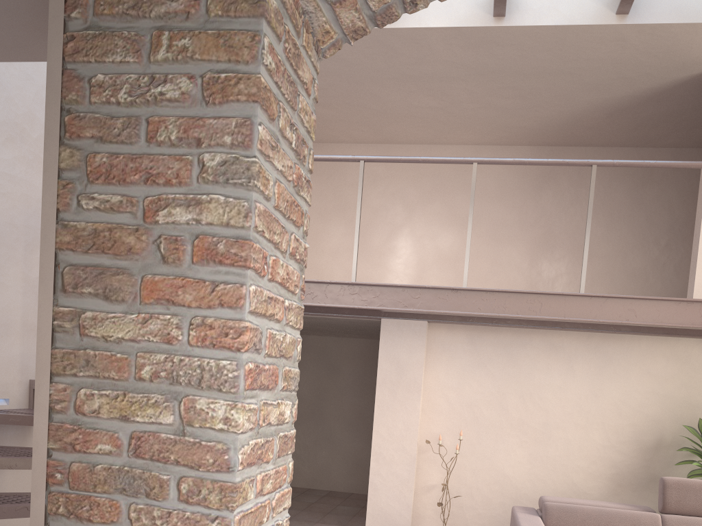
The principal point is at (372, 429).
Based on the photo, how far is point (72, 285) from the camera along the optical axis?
126cm

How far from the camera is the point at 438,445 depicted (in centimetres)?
556

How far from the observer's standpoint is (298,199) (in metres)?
1.49

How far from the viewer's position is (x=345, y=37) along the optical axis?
1.51 meters

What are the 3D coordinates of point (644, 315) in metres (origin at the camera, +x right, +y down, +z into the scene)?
(1.99, -0.83, 4.55)

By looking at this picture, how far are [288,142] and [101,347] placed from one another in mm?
603

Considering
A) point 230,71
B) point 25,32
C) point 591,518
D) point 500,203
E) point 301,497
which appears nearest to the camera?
point 230,71

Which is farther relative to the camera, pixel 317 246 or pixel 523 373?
pixel 317 246

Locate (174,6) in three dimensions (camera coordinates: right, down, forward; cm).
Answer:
(-38, -81, 119)

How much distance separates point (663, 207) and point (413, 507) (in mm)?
4404

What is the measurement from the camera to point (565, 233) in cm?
700

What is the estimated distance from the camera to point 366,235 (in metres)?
7.37

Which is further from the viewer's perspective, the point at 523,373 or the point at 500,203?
the point at 500,203

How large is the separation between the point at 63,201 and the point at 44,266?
0.45 ft

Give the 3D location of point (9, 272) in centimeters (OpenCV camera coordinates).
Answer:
(-215, -93, 368)

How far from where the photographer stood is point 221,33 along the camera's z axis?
1182mm

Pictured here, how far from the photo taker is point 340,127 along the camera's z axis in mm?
6889

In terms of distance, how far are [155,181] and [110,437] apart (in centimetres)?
52

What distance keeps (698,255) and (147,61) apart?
16.9 ft

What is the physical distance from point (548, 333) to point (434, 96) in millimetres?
2640

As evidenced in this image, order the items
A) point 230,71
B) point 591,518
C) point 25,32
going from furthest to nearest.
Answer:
point 591,518 → point 25,32 → point 230,71

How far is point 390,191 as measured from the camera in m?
7.30

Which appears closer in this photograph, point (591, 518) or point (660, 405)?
point (591, 518)
